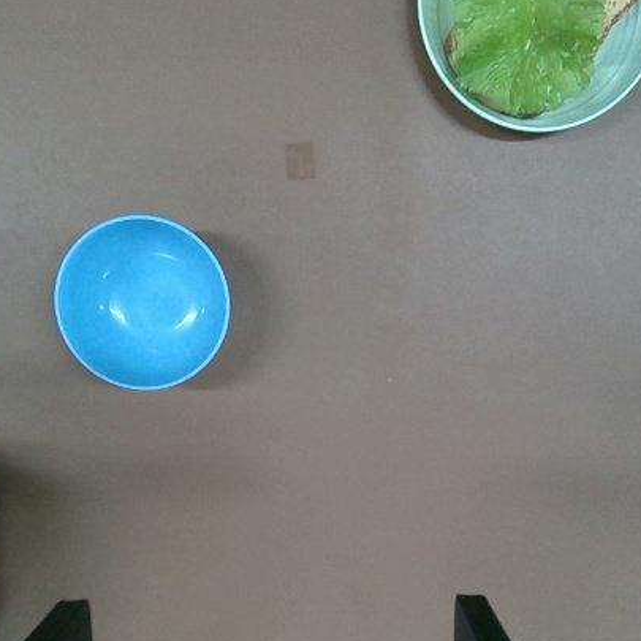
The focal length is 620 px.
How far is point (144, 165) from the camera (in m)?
0.511
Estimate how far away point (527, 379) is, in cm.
54.7
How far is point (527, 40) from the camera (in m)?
0.469
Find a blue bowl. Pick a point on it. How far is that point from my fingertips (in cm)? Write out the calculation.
Where the fingertips would meet: pixel (276, 609), depth ≈ 16.4 cm
Blue bowl: pixel (143, 290), depth ≈ 51.9 cm
Forward = object depth - fingertip depth = 51.9 - 16.4 = 35.5 cm
Right of the fingertips ≈ -13.5 cm
Down from the fingertips ≈ -13.6 cm
Total distance = √(forward² + right² + down²) = √(35.5² + (-13.5)² + (-13.6)²) = 40.3 cm
